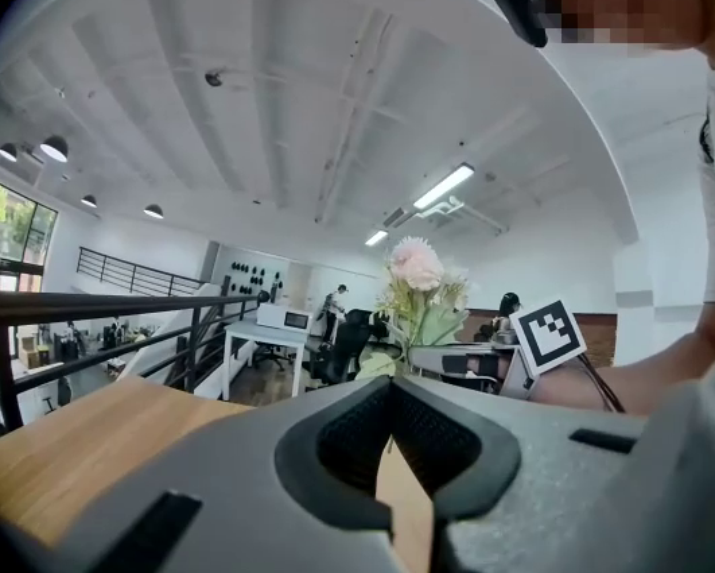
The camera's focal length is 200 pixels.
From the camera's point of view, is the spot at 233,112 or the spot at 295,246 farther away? the spot at 295,246
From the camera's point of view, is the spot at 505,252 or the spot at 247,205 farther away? the spot at 247,205
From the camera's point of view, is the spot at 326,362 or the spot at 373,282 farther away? the spot at 373,282
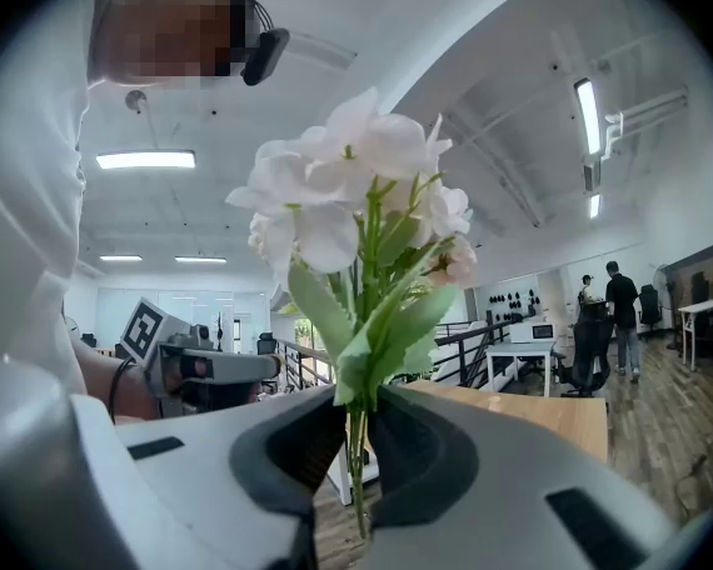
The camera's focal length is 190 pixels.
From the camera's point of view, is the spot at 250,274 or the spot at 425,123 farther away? the spot at 250,274
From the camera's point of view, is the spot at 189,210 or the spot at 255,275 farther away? the spot at 255,275
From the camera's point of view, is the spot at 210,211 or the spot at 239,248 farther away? the spot at 239,248
